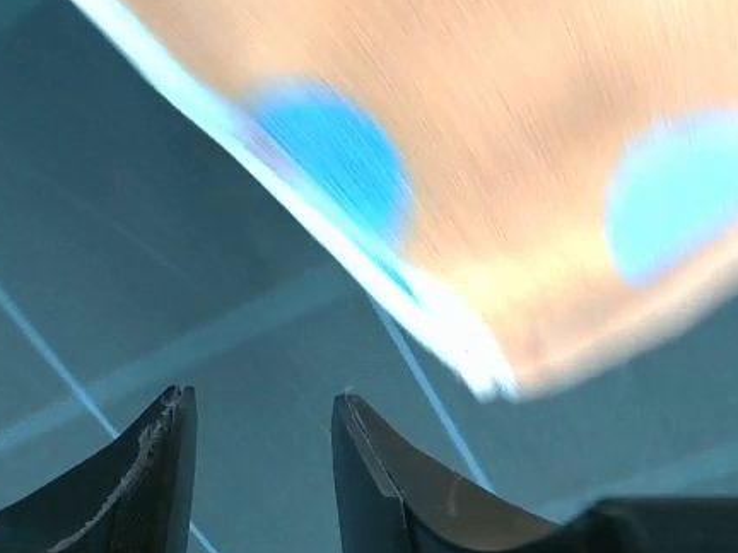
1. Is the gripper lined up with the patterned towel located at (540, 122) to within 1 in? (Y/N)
N
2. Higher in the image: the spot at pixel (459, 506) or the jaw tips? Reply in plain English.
The jaw tips are higher in the image.
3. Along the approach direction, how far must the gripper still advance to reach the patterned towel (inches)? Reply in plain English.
It's 2.1 in.
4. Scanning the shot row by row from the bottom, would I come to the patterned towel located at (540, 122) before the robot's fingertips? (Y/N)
N.
